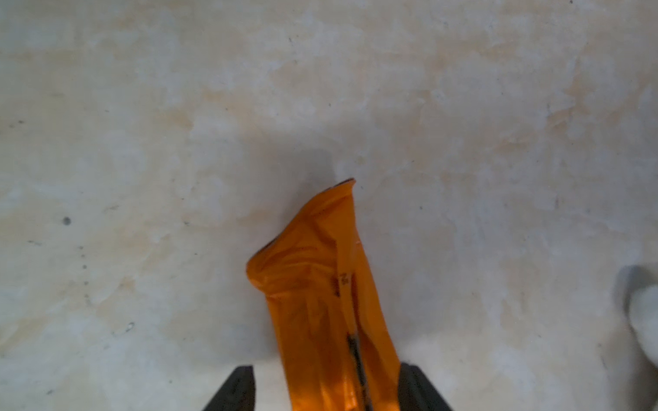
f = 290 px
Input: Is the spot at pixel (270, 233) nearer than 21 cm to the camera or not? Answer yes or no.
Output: Yes
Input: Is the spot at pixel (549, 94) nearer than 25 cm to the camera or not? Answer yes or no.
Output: Yes
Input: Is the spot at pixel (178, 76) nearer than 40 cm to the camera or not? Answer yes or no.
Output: Yes
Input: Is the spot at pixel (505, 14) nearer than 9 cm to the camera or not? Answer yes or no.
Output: No
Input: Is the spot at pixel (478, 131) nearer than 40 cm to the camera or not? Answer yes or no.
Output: Yes
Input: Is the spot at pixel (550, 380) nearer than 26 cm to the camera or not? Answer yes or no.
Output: Yes
